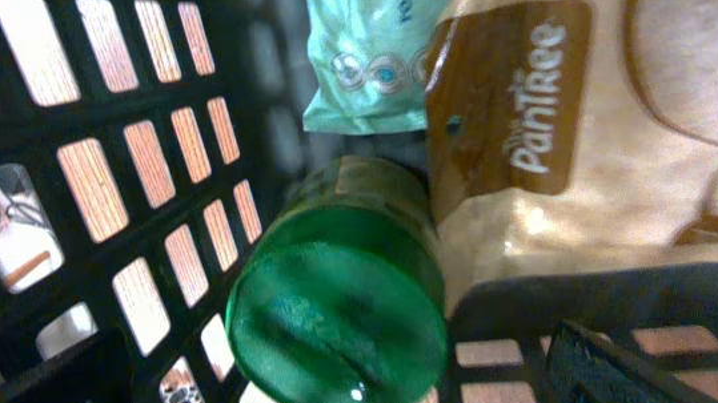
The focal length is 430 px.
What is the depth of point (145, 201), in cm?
12.5
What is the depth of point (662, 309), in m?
0.17
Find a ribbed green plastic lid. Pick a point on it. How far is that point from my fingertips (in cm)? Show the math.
Where the fingertips would meet: pixel (336, 348), depth ≈ 9.5 cm
Ribbed green plastic lid: pixel (337, 329), depth ≈ 11.7 cm
Ahead = object depth − fingertip depth = 11.7 − 9.5 = 2.2 cm
Right of the fingertips ≈ 0.0 cm
Down from the fingertips ≈ 0.3 cm
Distance = √(ahead² + right² + down²) = √(2.2² + 0.0² + 0.3²) = 2.2 cm
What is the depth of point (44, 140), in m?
0.10
